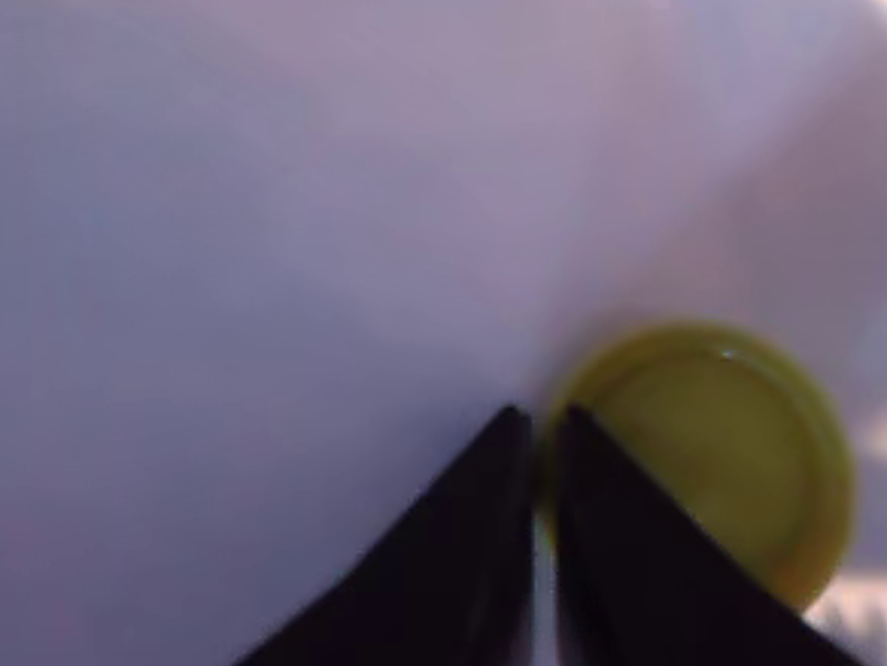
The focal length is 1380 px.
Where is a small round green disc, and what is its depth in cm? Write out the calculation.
Location: (706, 405)
Opposite edges: (598, 351), (850, 521)
Span in the image = sqrt((850 - 598)**2 + (521 - 351)**2) = 304 px
Physical span ~ 3.1 cm
Distance = focal length * physical span / span in the image = 1380 * 3.1 / 304 = 14.1 cm
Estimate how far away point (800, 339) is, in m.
0.143
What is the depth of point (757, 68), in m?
0.145
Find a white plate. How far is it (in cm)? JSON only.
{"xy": [132, 71], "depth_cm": 13.2}
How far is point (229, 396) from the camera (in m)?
0.133
